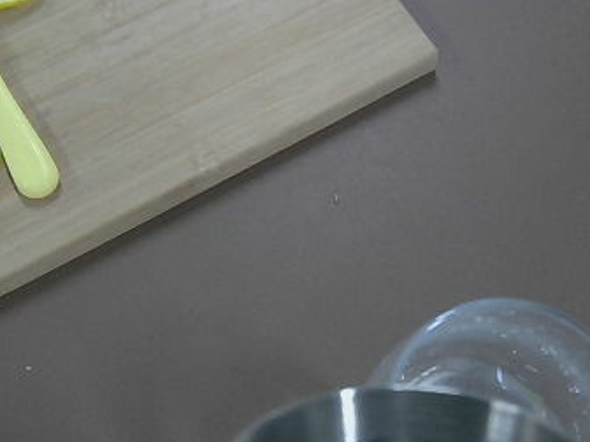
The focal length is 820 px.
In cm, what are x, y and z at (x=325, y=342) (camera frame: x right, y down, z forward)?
(1.5, 6.1, 40.8)

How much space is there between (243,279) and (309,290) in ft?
0.12

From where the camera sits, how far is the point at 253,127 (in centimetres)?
44.3

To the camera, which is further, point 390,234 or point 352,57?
point 352,57

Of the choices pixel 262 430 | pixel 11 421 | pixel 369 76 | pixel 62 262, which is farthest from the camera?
pixel 369 76

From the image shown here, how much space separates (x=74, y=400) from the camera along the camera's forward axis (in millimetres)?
401

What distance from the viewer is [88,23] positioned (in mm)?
474

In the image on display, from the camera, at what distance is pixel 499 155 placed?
1.466ft

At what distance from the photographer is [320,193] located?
0.44 meters

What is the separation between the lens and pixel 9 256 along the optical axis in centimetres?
41.7

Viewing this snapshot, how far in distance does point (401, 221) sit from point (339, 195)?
0.04 meters

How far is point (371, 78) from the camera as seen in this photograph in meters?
0.45

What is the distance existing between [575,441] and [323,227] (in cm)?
21.7

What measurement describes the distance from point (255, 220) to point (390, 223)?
7.2 centimetres

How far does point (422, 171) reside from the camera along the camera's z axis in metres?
0.45

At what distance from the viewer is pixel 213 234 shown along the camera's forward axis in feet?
1.43

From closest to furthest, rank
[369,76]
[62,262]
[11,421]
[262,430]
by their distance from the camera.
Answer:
[262,430] → [11,421] → [62,262] → [369,76]

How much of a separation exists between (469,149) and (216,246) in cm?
14.8

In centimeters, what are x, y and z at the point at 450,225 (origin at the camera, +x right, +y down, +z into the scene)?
(8.2, 0.2, 43.1)

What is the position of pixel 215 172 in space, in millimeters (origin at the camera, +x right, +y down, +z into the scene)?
(-42, -25, 436)

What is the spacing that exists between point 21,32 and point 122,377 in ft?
0.68

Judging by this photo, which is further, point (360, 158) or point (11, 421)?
point (360, 158)

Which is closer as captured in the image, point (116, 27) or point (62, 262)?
point (62, 262)
